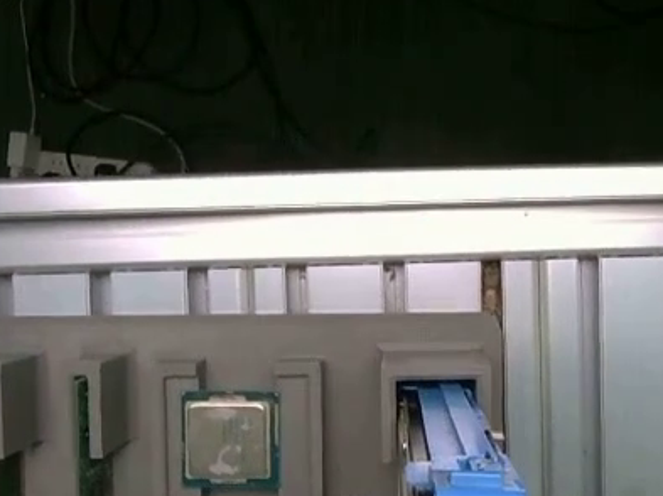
Query: If the robot grabbed the disk when it meant to grab the processor chip at 230,441, did it err to the left or right?
Result: right
Query: Viewing this image upside down (turned, not mirrored), which side of the disk is the processor chip at 230,441 on, right or left?
Result: right
